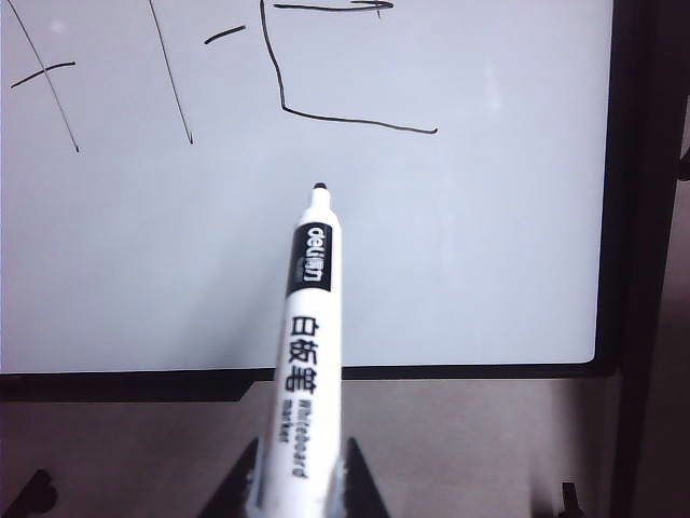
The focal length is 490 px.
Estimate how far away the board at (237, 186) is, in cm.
37.6
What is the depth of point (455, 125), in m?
0.32
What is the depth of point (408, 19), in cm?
28.7
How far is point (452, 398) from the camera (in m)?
1.25
